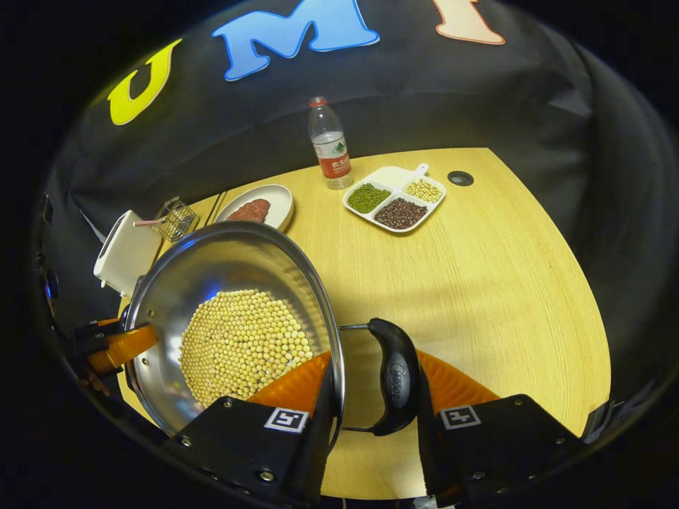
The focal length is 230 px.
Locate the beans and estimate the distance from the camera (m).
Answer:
(240, 346), 0.198 m

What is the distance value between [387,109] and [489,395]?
0.558m

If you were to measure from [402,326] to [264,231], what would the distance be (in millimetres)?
202

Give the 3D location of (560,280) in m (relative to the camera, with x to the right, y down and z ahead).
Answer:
(0.326, 0.042, 0.215)

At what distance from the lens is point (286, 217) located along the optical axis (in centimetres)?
40.9

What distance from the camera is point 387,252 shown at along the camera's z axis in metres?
0.335

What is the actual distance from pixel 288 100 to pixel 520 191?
0.542 meters

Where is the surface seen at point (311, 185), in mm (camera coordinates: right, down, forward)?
(-68, -180, 502)

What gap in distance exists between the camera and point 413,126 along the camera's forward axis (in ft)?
1.428

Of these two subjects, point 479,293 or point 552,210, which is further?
point 552,210

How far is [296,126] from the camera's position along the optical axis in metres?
0.455

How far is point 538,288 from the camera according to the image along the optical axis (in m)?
0.224

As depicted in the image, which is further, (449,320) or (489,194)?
(489,194)

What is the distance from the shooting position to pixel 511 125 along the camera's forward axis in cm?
35.8

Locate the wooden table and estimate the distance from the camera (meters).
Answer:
(495, 283), 0.253 meters

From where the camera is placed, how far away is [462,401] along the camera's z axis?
65 millimetres

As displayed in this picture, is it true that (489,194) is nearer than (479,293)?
No

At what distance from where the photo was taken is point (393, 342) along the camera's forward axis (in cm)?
11.3

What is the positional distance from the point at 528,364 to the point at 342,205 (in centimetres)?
42.8
